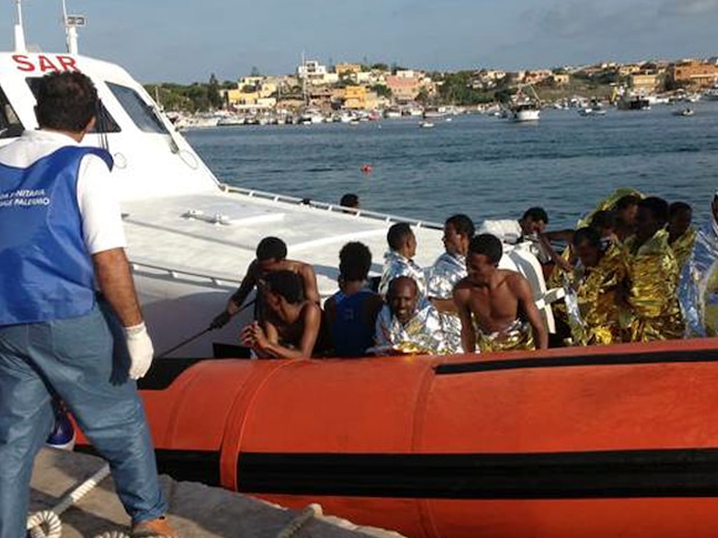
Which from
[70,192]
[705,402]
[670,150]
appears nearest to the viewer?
[70,192]

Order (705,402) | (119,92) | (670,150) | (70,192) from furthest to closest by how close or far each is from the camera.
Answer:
(670,150), (119,92), (705,402), (70,192)

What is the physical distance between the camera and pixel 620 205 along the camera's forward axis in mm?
6861

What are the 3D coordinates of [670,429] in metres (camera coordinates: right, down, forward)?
(1.19, 0.61, 3.66)

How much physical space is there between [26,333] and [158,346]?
4.02 metres

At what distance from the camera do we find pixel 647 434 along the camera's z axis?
145 inches

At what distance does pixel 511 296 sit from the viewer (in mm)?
5187

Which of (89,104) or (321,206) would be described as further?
(321,206)

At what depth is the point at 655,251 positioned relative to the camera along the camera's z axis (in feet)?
19.0

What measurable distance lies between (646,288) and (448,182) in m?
28.7

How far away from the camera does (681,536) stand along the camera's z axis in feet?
12.0

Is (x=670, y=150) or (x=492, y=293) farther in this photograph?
(x=670, y=150)

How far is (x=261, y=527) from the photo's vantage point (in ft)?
11.9

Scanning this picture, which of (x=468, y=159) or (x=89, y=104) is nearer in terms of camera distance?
(x=89, y=104)

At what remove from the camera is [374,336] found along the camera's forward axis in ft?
17.4

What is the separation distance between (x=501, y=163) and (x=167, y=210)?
113 feet

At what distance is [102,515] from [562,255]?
488 centimetres

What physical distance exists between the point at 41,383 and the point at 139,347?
1.13 feet

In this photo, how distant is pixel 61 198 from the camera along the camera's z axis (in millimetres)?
2921

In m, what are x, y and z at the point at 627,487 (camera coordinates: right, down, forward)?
(1.03, 0.84, 3.68)

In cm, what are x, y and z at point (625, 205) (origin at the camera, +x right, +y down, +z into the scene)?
(188, -45, 679)

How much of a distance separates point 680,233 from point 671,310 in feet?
4.93

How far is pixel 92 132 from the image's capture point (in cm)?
832
